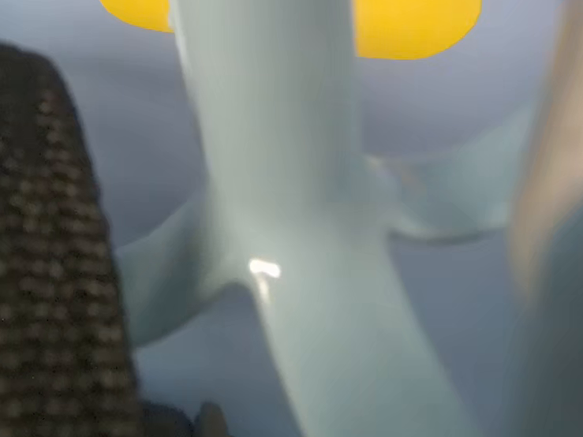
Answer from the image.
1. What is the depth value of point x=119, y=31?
0.388 metres.
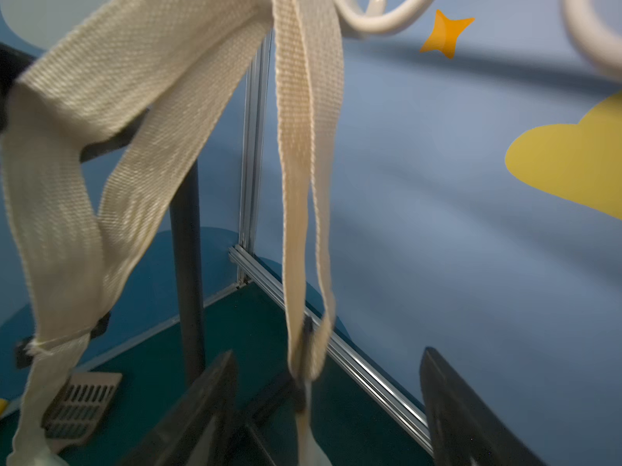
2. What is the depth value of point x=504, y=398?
0.406 metres.
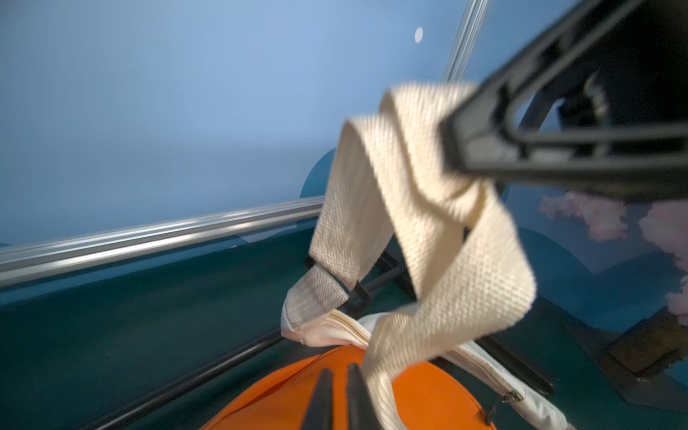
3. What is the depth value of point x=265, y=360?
0.309 metres.
